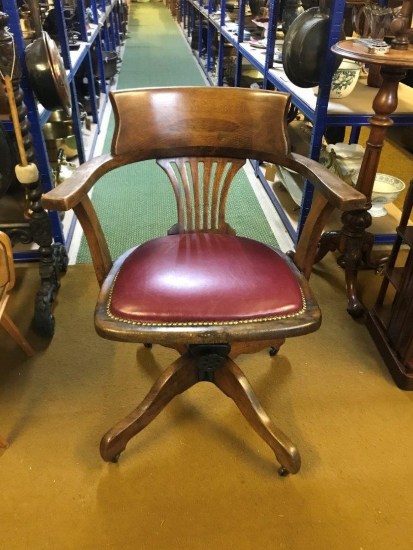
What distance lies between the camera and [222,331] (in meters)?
0.91

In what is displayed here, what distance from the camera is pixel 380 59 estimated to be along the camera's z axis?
124cm

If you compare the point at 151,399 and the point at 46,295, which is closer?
the point at 151,399

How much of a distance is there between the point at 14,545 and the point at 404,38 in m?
1.73

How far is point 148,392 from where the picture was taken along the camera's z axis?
1.24 m

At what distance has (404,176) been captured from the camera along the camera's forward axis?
287 centimetres

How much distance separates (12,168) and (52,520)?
47.5 inches

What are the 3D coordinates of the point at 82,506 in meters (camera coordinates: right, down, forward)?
(-0.31, 0.58, 1.11)

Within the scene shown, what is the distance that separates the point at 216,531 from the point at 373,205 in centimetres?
144

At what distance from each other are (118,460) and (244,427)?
37cm

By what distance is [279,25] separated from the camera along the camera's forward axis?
323 centimetres

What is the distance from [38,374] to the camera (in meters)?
1.45

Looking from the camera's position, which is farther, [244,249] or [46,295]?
[46,295]

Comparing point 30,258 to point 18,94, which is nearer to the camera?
point 18,94

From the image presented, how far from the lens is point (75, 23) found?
2953 mm

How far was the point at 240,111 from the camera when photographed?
1.21 meters

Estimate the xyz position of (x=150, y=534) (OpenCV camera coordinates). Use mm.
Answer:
(-133, 621, 1057)

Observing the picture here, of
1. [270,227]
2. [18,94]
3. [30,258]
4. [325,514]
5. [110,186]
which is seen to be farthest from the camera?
[110,186]

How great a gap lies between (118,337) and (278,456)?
557mm

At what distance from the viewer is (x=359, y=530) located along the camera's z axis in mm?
1070

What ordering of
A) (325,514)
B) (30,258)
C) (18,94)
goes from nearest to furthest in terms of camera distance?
(325,514) < (18,94) < (30,258)

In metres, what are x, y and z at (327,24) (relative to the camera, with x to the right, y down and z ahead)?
(0.41, -0.86, 1.51)

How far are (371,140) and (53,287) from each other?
1.29 m
